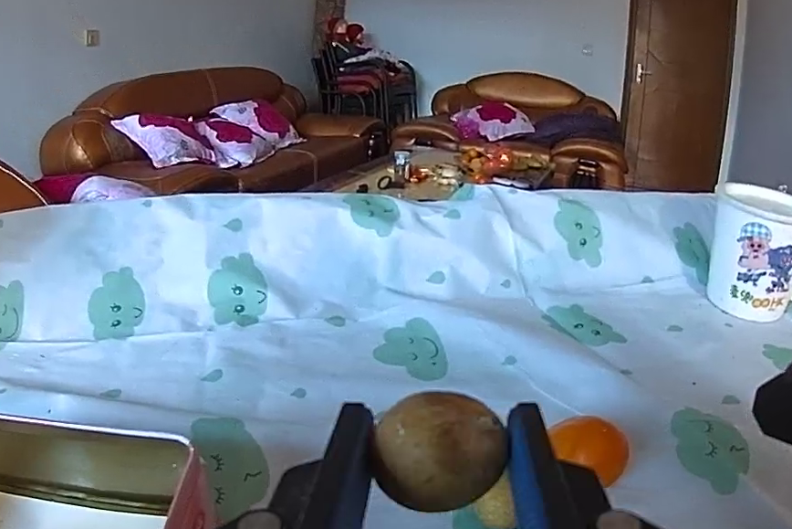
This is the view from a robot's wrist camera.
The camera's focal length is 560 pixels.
Keeping the camera still, which direction would the open tin at pixel column 55, row 464 have to move to be centred left-to-right in the image? Answer left or right.
Right.
In the photo, is the round brown-green fruit at pixel column 440, row 448 right or left of the open tin at pixel column 55, row 464?
Right.
The round brown-green fruit at pixel column 440, row 448 is fixed. To meet it, should the open tin at pixel column 55, row 464 go farther from the camera or closer to the camera? Reply with one of those two words.
Closer.
Is the round brown-green fruit at pixel column 440, row 448 narrow enough for gripper fingers that max out at 0.042 meters? Return a boolean.
True
